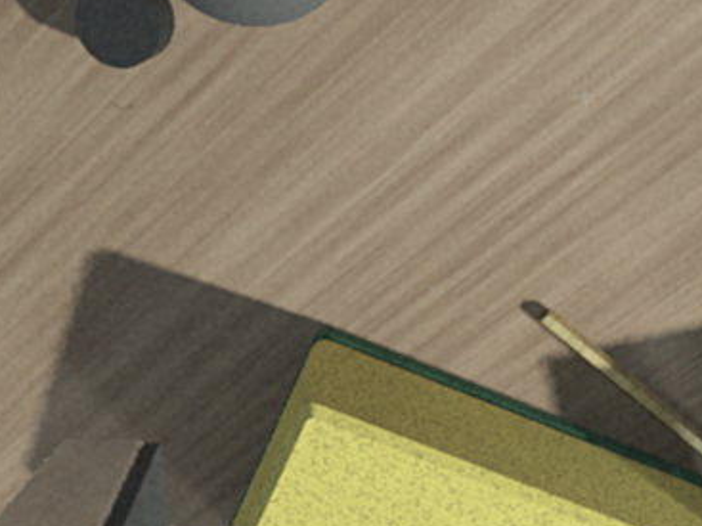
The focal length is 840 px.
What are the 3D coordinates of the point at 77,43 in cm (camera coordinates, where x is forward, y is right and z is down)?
(17.0, -5.5, -4.4)

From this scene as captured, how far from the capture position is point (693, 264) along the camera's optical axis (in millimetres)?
179

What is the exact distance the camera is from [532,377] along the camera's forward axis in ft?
0.629

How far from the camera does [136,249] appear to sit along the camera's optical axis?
7.32 inches

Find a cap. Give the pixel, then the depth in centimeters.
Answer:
[125, 20], 15.7 centimeters

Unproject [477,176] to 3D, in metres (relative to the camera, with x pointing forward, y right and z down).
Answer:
(0.175, 0.026, -0.018)

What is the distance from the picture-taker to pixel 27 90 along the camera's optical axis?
0.572 feet

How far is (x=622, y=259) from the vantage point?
0.180 metres

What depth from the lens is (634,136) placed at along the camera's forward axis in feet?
0.558

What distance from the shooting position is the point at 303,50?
168mm

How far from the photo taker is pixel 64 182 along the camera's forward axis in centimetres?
18.1
